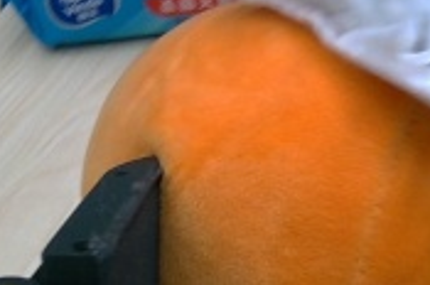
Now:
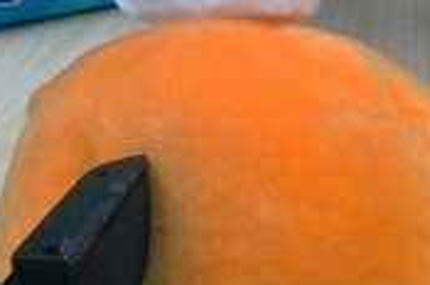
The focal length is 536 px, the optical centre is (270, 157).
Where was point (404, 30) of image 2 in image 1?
out of view
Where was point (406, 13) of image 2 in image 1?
out of view
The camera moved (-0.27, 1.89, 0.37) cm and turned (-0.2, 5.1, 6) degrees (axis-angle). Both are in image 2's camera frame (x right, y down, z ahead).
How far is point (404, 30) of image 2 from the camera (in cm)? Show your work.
Match in image 1: out of view, so can't triangulate
Estimated depth ≈ 26.2 cm
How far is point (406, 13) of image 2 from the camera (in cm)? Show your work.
Match in image 1: out of view, so can't triangulate
Estimated depth ≈ 27.2 cm
